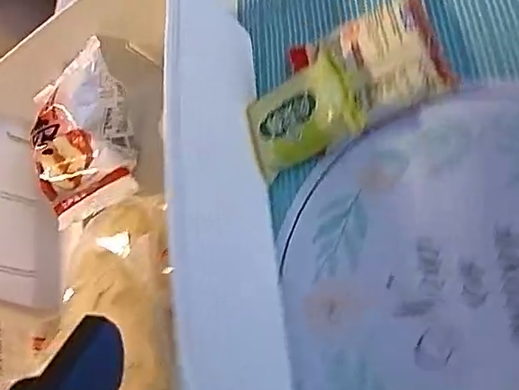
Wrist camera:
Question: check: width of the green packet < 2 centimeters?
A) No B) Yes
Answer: A

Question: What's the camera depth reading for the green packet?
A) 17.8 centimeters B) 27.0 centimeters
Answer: B

